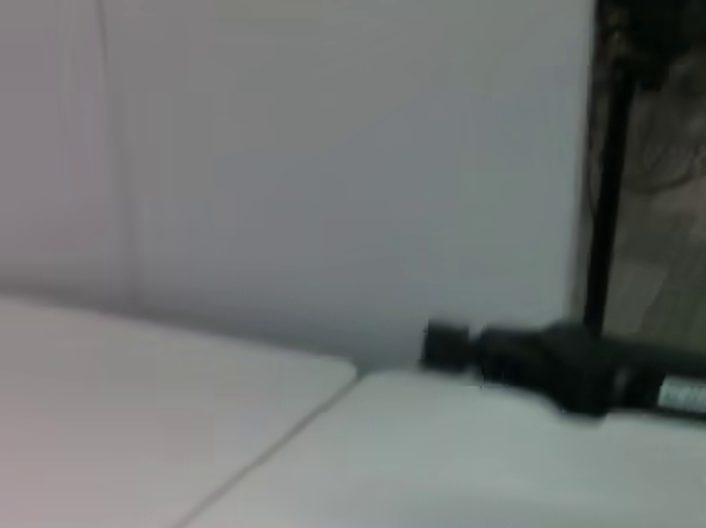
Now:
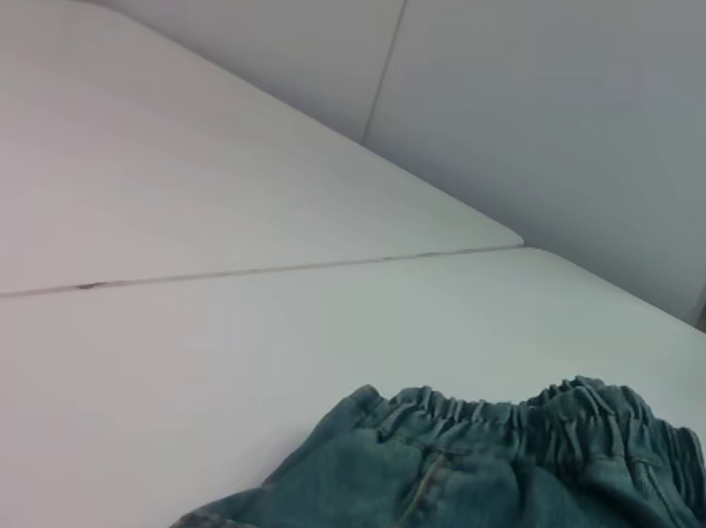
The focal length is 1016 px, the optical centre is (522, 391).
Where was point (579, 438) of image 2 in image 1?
out of view
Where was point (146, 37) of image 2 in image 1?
out of view
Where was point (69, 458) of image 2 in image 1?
out of view
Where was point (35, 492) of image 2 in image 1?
out of view
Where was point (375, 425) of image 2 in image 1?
out of view
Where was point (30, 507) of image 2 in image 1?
out of view
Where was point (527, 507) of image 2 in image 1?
out of view
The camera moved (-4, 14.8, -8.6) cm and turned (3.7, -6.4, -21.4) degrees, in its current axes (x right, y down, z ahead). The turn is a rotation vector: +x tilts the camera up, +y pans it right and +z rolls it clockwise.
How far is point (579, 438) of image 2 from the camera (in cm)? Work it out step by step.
Same point in image 1: out of view, so can't triangulate
Depth ≈ 40.1 cm
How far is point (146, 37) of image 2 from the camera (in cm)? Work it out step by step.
Same point in image 1: out of view, so can't triangulate
Depth ≈ 110.0 cm
